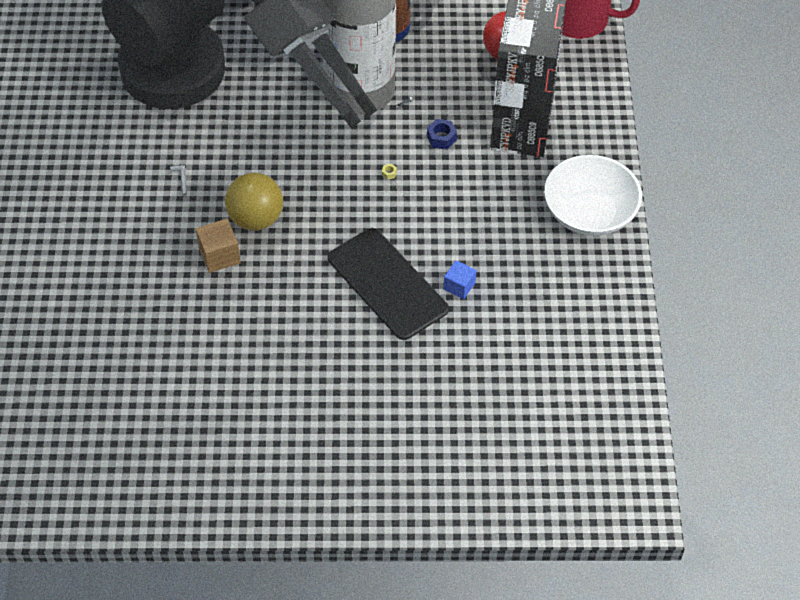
Could you estimate how far pixel x=126, y=25 is from the camera? [cm]
Answer: Around 192 centimetres.
Say the depth of the cube located at x=459, y=279. [cm]
Answer: It's 184 centimetres away.
Depth to pixel x=403, y=275, please. [cm]
Answer: Maybe 186 centimetres.
Where along the depth axis is the phone located at x=388, y=283, counting from the camera? [cm]
Answer: 185 centimetres or so.
I'd like the distance from the camera to the box located at x=526, y=75. [cm]
Answer: Depth: 186 centimetres.
I'm wondering how far the nut located at x=441, y=140 is from pixel x=512, y=417. [cm]
Answer: About 38 centimetres, straight-line.
Where along the depth axis is the nut located at x=441, y=140, counting from the camera? [cm]
Answer: 196 centimetres.
